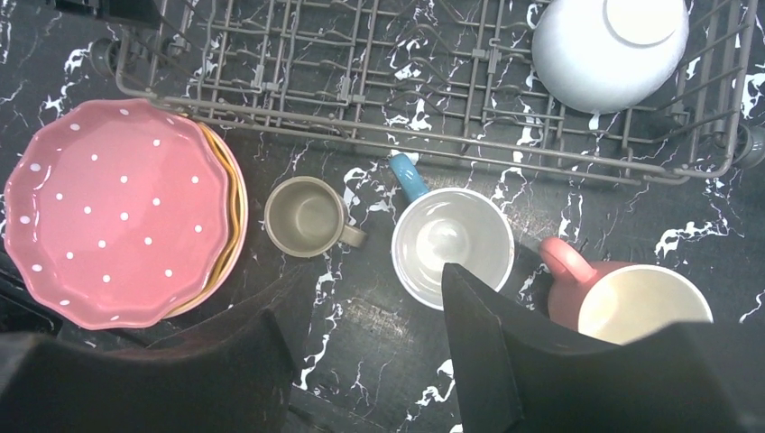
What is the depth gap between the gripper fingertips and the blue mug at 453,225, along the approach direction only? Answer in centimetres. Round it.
14 cm.
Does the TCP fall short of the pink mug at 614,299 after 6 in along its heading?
No.
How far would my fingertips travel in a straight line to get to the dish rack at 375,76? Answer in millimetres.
273 mm.
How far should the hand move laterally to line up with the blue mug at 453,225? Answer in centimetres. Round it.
Right 7 cm.
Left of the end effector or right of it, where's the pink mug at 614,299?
Right.
